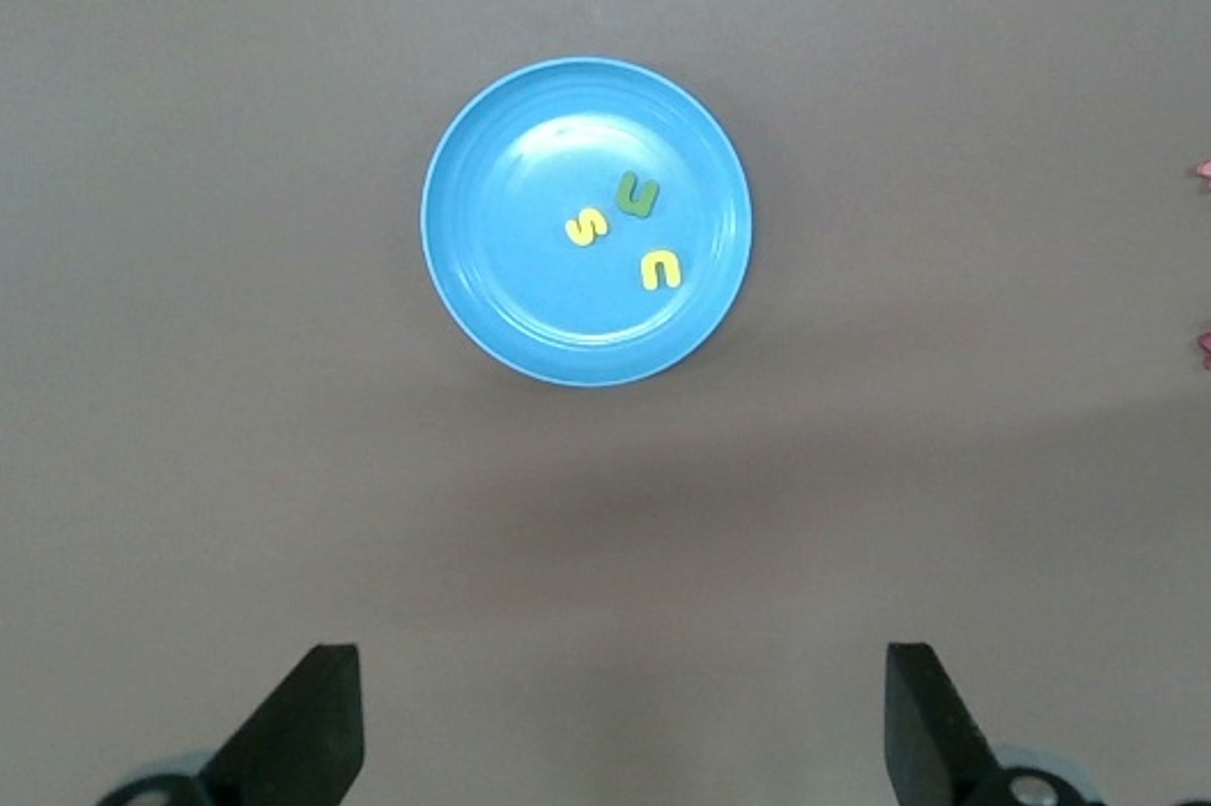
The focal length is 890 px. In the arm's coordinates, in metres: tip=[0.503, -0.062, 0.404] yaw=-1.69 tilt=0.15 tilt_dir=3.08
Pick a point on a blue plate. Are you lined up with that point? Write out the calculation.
Blue plate: at (515, 272)
Going straight down, the gripper lands at: (659, 277)
Gap right in the image ≈ -0.088 m
Gap up in the image ≈ 0.006 m
Image right, in the arm's axes = (cos(yaw), sin(yaw)) = (cos(-1.69), sin(-1.69)) = (-0.119, -0.993)
Image up, in the arm's axes = (-sin(yaw), cos(yaw)) = (0.993, -0.119)
Move = gap right × image right + gap up × image up = -0.088 × (-0.119, -0.993) + 0.006 × (0.993, -0.119) = (0.016, 0.087) m
Target = tip + move = (0.503, -0.062) + (0.016, 0.087) = (0.519, 0.025) m
Length of the move = √(0.016² + 0.087²) = 0.088 m
Lined up (within 0.02 m)? 0.088 ≥ 0.02, so no
